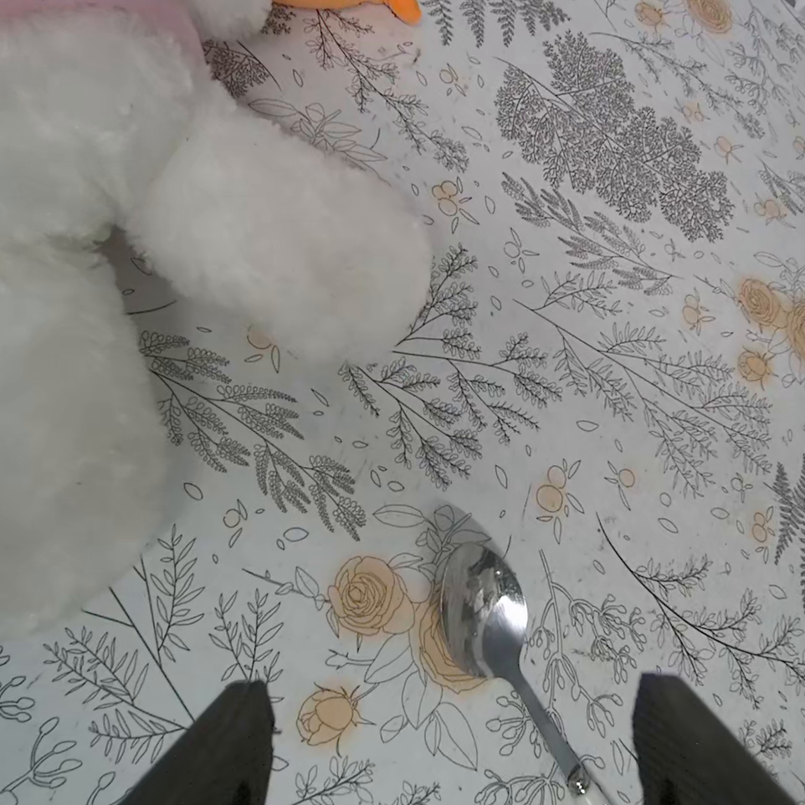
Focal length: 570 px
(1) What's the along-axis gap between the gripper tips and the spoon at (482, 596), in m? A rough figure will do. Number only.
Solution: 0.09
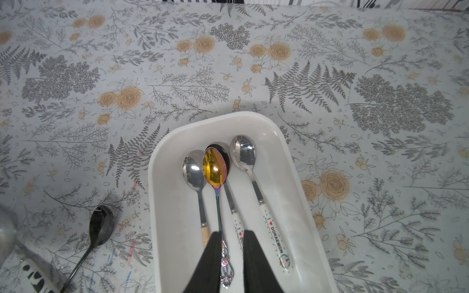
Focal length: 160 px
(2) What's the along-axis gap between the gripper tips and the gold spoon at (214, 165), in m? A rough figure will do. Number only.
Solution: 0.13
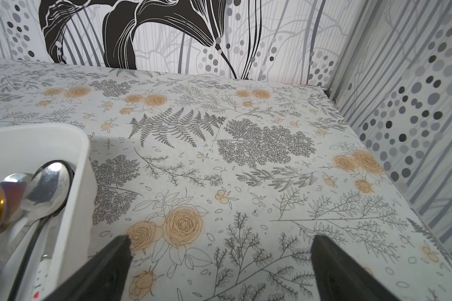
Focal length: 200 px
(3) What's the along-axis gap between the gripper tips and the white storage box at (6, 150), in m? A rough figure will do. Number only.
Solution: 0.10
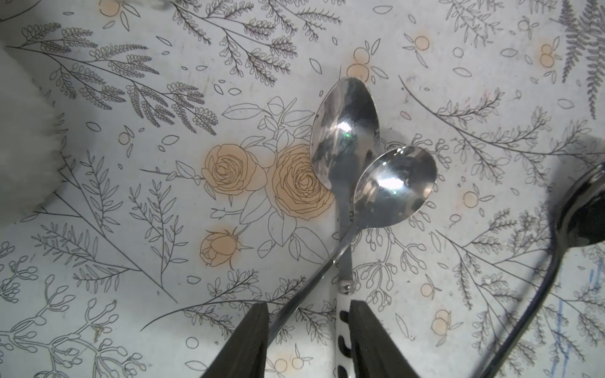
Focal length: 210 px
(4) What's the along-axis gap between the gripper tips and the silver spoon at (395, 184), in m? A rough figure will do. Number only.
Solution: 0.03
